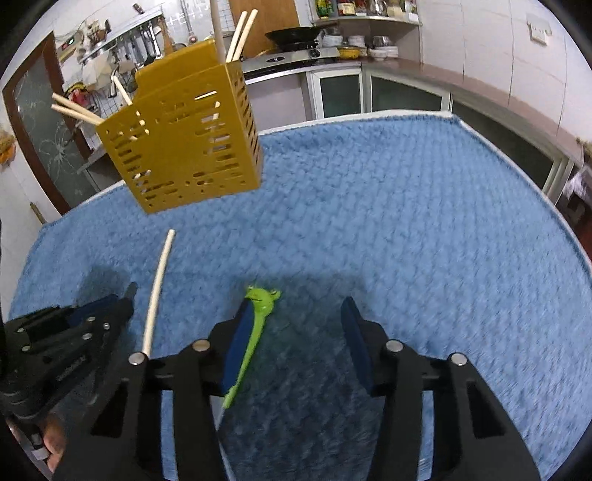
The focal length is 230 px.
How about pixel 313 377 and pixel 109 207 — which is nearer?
pixel 313 377

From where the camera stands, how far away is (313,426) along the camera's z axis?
90 millimetres

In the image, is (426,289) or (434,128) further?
(434,128)

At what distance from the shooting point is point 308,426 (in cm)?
9.1

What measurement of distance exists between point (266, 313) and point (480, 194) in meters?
0.235

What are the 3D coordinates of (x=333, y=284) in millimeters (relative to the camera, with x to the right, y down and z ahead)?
(24, 27, 145)

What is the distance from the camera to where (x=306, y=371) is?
0.111m

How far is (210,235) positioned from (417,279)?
0.169 metres

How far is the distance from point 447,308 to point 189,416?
0.147 metres

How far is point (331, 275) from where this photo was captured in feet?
0.490

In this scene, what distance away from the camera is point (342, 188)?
20.5cm

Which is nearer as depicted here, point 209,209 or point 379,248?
point 379,248

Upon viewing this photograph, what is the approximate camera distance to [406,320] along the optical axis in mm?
120

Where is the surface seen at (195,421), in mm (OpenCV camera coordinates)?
(-27, 48, 42)

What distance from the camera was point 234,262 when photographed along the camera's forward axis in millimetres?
168

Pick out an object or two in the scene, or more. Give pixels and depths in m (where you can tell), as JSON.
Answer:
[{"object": "loose chopstick", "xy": [157, 292], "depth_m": 0.155}, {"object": "green frog-headed utensil", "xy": [259, 307]}, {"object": "yellow slotted utensil holder", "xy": [185, 147], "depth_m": 0.180}]

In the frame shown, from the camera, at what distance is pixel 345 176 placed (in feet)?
0.711

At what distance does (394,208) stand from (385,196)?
1.8 cm
